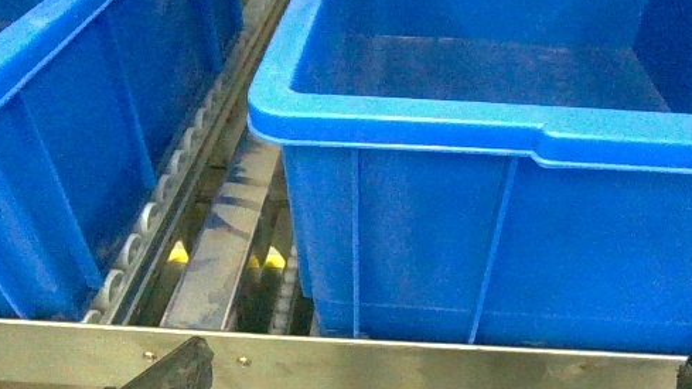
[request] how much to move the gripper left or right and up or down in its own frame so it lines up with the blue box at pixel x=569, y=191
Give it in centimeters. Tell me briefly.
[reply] Move 6.8 cm to the right and 3.4 cm down.
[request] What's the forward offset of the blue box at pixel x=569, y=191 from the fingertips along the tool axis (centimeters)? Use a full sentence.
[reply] The along-axis distance from the fingertips to the blue box at pixel x=569, y=191 works out to 14.1 cm.
